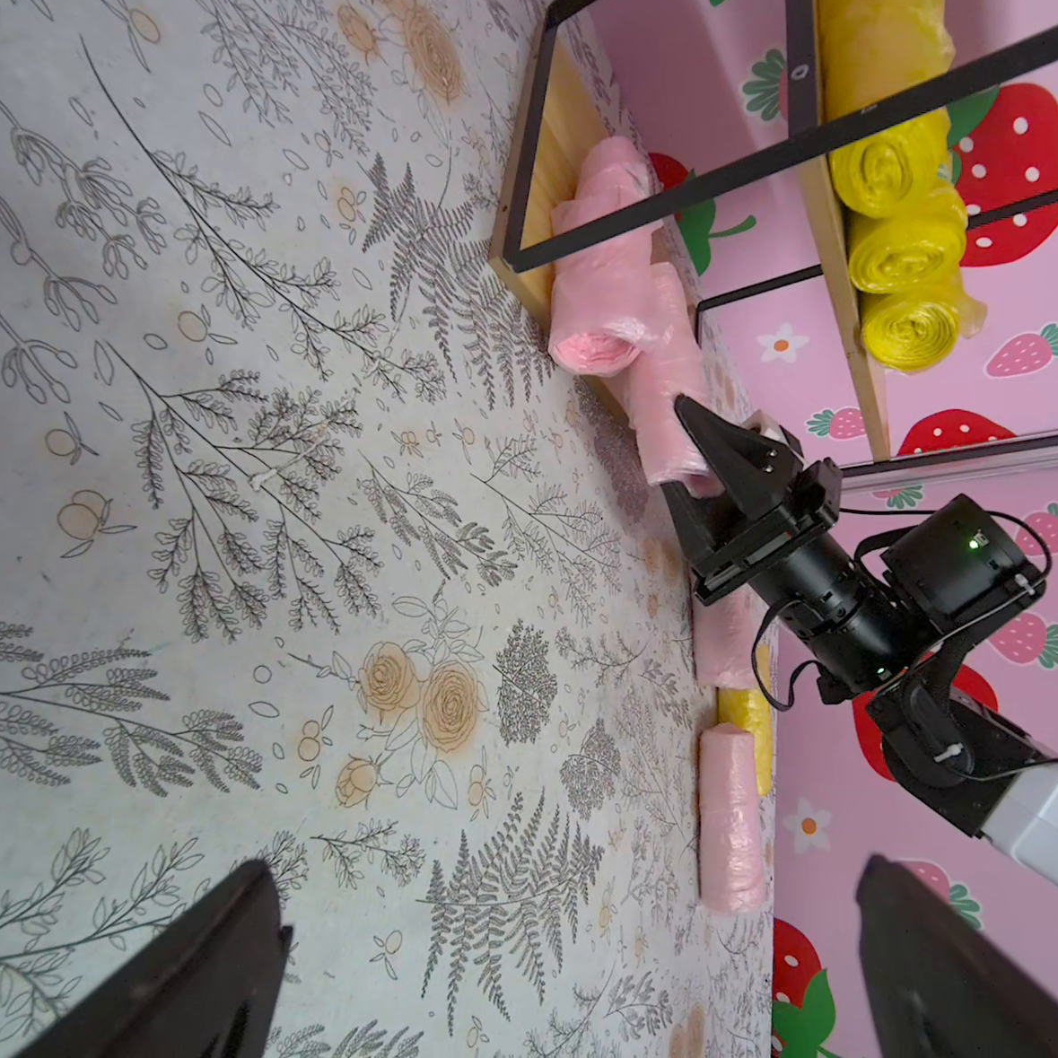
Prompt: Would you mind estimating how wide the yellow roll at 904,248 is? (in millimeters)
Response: about 37 mm

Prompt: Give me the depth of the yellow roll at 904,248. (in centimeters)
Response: about 30.3 cm

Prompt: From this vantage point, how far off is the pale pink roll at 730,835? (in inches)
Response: about 19.6 in

